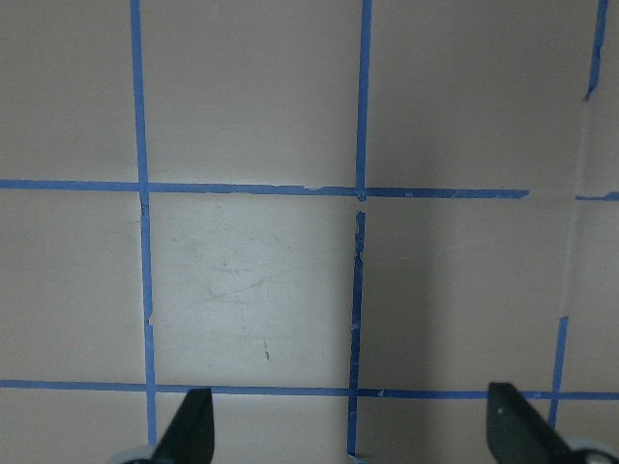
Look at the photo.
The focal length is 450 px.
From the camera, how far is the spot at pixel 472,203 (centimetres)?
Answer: 49.8
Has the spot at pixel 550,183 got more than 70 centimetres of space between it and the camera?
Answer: No.
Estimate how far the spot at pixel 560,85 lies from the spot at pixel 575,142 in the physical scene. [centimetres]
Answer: 6.4
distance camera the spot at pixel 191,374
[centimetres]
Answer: 53.2
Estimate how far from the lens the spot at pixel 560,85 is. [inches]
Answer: 18.8
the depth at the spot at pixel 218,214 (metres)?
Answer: 0.500
